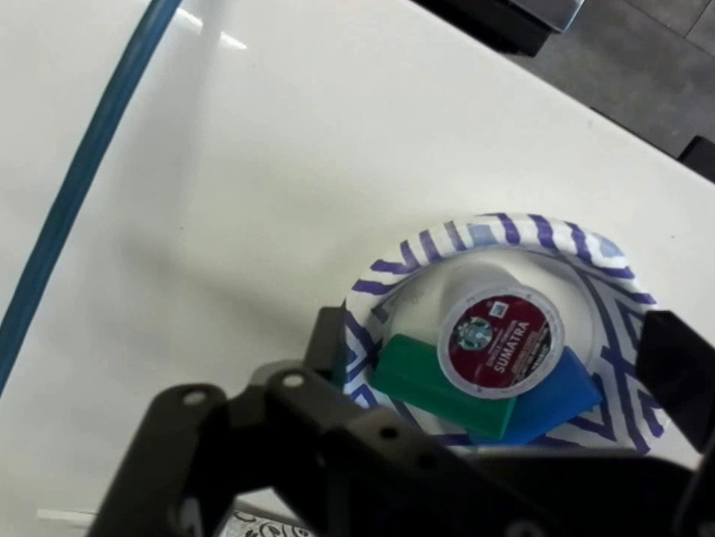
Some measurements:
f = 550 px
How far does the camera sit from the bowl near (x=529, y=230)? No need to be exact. 20cm
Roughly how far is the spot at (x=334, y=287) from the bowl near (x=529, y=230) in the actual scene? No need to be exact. 10cm
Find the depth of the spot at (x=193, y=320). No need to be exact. 27cm
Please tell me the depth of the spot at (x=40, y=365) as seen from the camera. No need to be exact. 29cm
